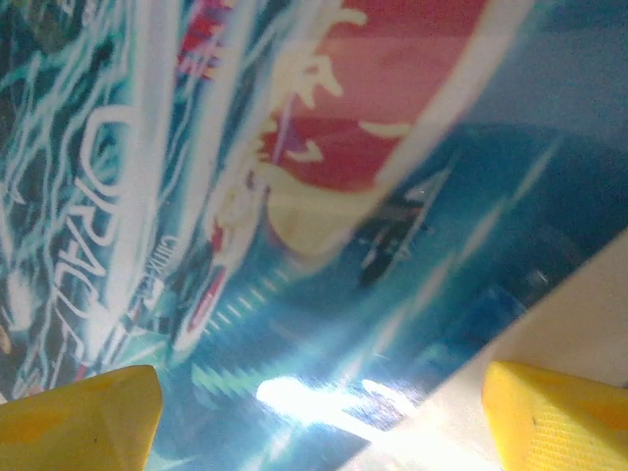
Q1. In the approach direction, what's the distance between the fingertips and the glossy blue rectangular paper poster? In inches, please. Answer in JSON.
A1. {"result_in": 1.3}

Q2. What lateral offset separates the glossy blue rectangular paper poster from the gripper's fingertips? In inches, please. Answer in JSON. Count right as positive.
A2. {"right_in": -0.3}

